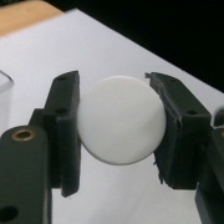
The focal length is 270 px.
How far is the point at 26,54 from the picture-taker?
1.310 feet

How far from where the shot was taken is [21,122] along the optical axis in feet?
0.99

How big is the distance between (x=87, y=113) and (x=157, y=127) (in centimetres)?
2.5

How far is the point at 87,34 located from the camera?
507mm

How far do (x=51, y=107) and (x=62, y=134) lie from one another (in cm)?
1.0

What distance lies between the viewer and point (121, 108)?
0.10 metres

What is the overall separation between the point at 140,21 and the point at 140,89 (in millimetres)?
984

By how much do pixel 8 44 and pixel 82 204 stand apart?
10.84 inches

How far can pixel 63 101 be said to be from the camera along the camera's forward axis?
0.09 m

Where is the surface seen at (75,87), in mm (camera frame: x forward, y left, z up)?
(106, 15, 10)

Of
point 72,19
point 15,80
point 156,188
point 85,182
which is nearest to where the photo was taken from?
point 85,182

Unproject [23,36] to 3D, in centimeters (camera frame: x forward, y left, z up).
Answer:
(43.1, 14.4, 12.1)

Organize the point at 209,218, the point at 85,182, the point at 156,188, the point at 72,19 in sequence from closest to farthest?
1. the point at 209,218
2. the point at 85,182
3. the point at 156,188
4. the point at 72,19

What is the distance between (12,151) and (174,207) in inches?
9.94

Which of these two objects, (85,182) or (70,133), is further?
(85,182)

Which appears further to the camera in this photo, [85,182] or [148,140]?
[85,182]

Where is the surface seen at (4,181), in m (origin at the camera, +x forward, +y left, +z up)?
(0.060, 0.025, -0.016)

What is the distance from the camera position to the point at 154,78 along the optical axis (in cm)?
11.8

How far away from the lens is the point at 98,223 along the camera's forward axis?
0.25 metres

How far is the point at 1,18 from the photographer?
1.593 feet

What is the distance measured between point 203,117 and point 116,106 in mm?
29

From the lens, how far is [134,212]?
0.875 ft
